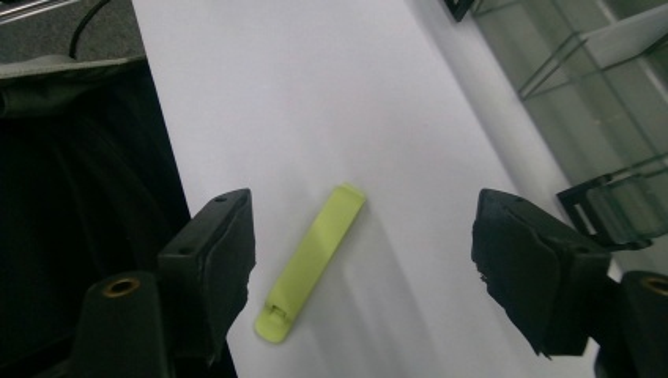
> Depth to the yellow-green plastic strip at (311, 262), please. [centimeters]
12.9 centimeters
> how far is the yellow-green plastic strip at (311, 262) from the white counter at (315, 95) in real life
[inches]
3.0 inches
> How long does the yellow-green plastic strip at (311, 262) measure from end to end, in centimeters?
6.8 centimeters
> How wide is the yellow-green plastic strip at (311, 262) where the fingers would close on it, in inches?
0.5 inches
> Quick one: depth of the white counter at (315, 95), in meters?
0.159 meters
